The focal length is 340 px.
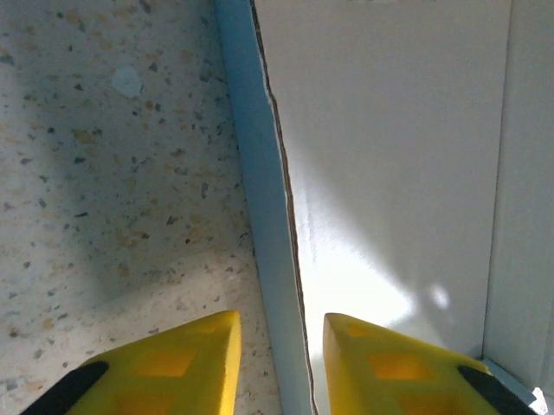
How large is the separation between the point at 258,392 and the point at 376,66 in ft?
0.438

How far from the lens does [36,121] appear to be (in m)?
0.083

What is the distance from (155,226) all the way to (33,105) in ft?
0.142

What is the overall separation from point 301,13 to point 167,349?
0.335 ft

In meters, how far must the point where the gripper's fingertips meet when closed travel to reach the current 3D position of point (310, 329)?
0.048

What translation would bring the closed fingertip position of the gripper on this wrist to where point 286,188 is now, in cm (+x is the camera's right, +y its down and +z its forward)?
(0.2, -4.0, 1.9)

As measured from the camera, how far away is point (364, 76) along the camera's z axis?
12.0cm

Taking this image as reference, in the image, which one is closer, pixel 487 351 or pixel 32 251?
pixel 32 251

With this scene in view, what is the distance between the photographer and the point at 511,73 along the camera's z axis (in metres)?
0.151

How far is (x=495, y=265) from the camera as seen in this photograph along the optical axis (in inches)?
7.13

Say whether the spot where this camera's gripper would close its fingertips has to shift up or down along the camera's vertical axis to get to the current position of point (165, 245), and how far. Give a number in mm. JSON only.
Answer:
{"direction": "up", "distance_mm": 22}

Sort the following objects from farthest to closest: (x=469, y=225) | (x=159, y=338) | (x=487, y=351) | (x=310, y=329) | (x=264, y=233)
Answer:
(x=487, y=351), (x=469, y=225), (x=310, y=329), (x=264, y=233), (x=159, y=338)

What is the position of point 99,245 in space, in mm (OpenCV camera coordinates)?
(-51, 11, 96)

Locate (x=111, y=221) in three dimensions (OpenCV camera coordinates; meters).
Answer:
(-0.047, 0.004, 0.096)

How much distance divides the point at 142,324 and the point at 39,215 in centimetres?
4.5

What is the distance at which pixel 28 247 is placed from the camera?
0.089 m

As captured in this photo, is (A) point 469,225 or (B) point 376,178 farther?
(A) point 469,225

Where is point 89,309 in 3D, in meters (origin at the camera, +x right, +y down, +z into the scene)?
(-0.055, 0.031, 0.099)

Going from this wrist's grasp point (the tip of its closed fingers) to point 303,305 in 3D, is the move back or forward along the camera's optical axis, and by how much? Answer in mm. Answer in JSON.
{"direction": "forward", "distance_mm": 36}

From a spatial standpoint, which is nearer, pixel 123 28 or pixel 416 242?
pixel 123 28

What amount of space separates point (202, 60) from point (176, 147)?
0.085 feet

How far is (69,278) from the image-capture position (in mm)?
95

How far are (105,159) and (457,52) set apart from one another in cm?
13.9

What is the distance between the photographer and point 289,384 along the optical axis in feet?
0.445

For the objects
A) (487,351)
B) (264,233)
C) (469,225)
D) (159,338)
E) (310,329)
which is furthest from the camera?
(487,351)

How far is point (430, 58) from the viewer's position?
0.131m

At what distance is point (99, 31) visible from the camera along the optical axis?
0.084m
